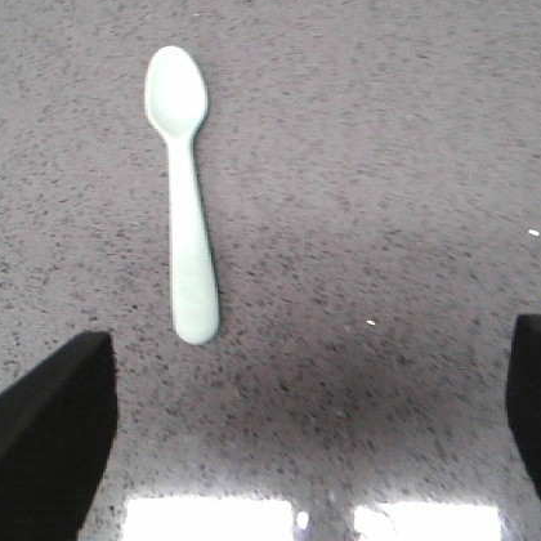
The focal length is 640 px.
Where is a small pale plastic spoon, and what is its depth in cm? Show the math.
Pixel: (175, 86)
Opposite edges: (173, 46), (188, 342)
Size in pixels = √((188 - 173)² + (342 - 46)²) = 296 px
Physical size ≈ 15.9 cm
Depth = focal length × physical size / size in pixels = 640 × 15.9 / 296 = 34.4 cm
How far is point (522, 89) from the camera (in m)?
0.350
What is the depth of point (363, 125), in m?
0.345
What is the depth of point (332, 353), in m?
0.307
